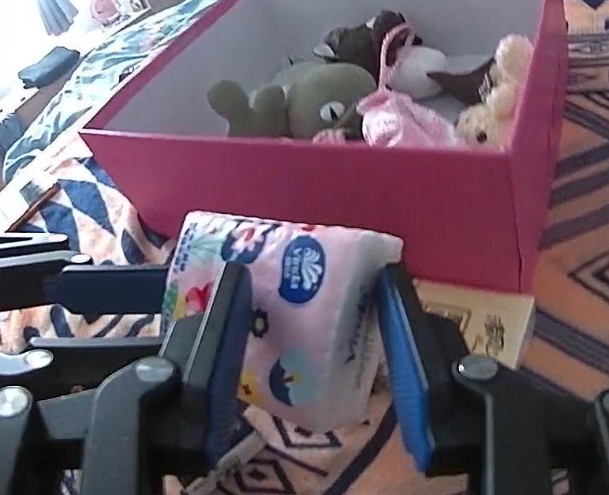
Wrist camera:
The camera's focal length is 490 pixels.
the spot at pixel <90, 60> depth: 110 cm
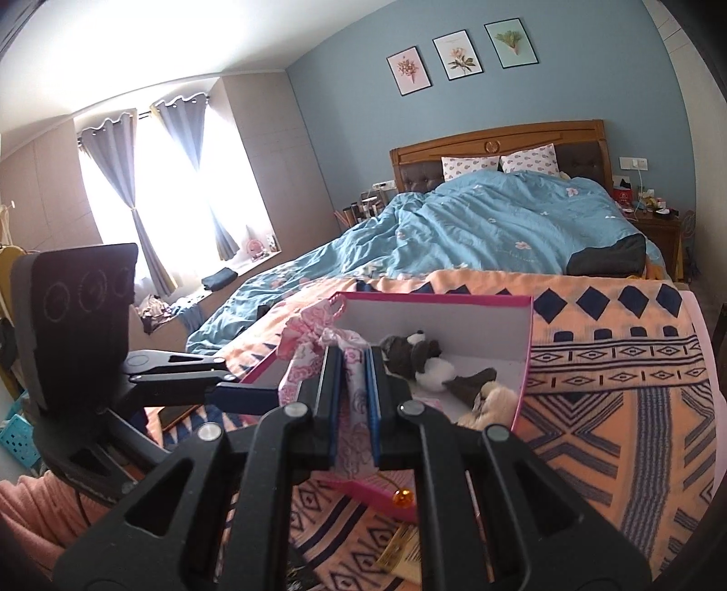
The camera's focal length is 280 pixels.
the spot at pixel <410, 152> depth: 206 cm
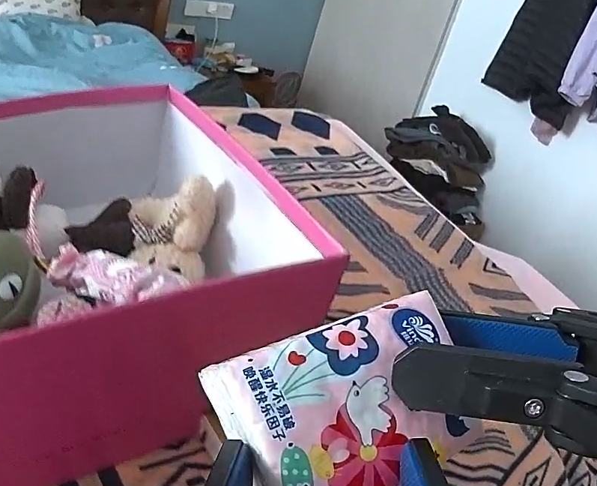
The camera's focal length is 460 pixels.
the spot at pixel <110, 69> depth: 120 cm
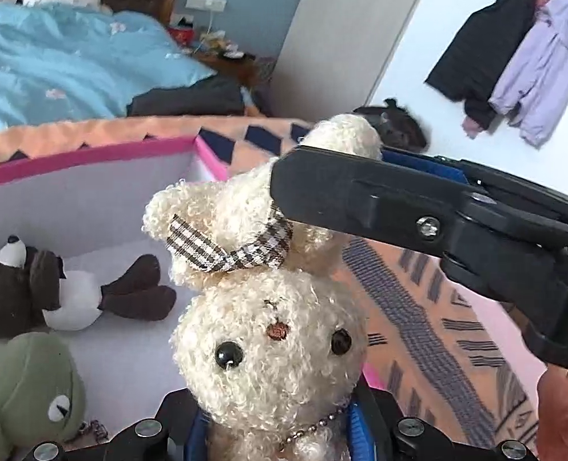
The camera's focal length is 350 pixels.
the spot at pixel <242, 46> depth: 201 cm
